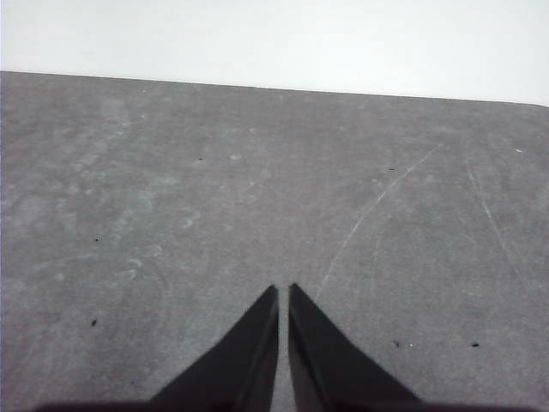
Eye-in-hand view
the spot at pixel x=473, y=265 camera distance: 33 centimeters.
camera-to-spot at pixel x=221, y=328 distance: 25 centimeters.
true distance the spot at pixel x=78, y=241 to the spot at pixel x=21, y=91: 42 centimeters.
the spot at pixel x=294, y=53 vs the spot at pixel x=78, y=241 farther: The spot at pixel x=294, y=53.
